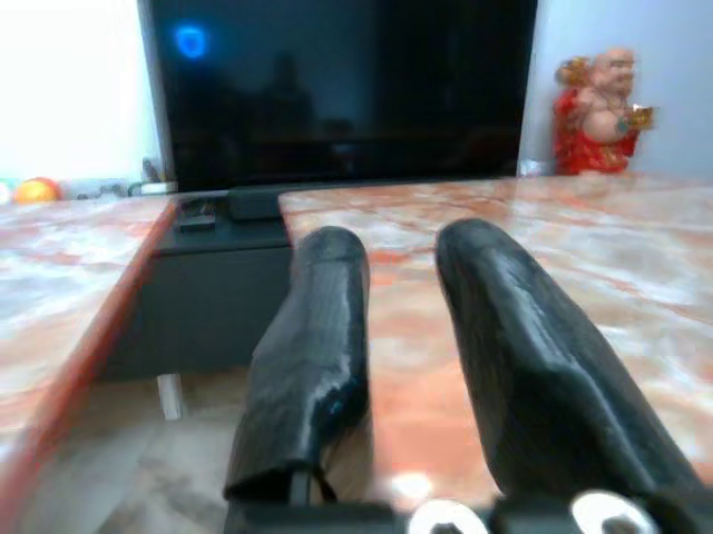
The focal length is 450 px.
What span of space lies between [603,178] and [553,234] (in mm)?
483

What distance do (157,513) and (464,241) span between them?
3.861 feet

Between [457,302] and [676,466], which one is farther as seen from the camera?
[457,302]

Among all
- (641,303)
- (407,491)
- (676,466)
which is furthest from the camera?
(641,303)

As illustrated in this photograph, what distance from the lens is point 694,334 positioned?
0.364 m

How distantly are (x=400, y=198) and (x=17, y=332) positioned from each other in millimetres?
611

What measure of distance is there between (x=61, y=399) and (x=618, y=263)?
54.8 centimetres

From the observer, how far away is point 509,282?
0.232ft

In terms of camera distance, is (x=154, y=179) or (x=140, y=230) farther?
(x=154, y=179)

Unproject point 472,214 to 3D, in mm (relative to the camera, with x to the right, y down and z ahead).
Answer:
(189, -74, 716)

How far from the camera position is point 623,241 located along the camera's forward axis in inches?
22.76

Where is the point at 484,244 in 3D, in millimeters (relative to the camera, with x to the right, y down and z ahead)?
(24, -3, 83)

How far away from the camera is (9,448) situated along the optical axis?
244mm

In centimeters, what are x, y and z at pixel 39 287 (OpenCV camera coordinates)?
(-31.1, 2.7, 43.6)

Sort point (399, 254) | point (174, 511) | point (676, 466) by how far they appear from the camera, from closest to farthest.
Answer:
1. point (676, 466)
2. point (399, 254)
3. point (174, 511)

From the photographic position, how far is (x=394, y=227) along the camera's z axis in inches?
25.64

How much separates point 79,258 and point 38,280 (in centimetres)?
6.3

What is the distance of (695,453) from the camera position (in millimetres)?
246

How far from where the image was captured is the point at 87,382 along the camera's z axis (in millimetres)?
324

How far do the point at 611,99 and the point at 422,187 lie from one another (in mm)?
846

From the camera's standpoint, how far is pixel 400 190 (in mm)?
873

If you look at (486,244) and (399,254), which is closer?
(486,244)

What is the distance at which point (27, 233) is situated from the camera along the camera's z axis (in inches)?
23.47
